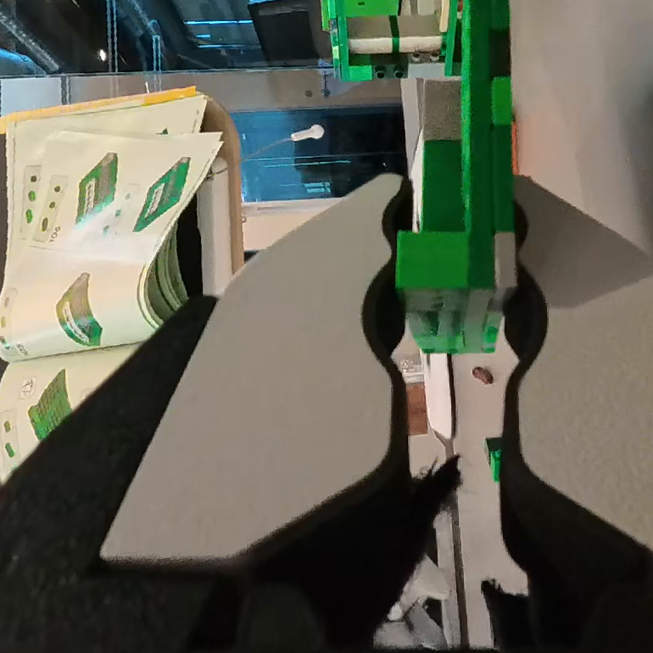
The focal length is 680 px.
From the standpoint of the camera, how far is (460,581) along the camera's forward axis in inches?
20.25

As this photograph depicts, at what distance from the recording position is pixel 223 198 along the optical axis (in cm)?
52.6

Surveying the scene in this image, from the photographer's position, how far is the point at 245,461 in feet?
0.254

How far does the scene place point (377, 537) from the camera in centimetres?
7.6

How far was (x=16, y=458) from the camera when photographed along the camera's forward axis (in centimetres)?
57.3

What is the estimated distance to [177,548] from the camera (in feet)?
0.233

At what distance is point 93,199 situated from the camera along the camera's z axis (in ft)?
1.821

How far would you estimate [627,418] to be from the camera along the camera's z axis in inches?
2.91
